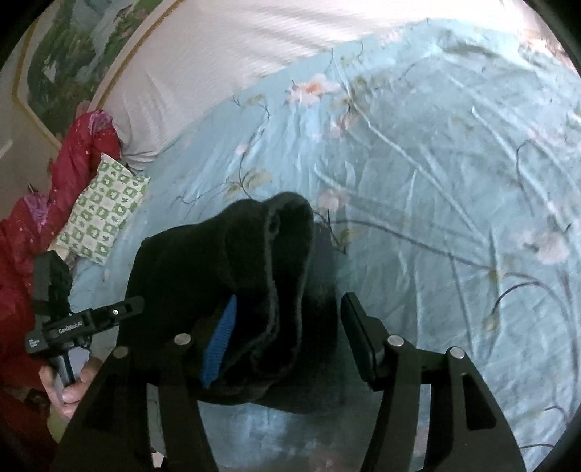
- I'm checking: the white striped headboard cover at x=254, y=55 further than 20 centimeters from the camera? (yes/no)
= Yes.
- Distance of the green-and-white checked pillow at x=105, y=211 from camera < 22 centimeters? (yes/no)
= No.
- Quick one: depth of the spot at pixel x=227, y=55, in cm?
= 39.8
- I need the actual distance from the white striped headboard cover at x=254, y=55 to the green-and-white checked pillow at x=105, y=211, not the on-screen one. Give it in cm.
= 62.9
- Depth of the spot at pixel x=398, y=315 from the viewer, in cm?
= 10.5
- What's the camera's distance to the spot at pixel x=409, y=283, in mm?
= 111
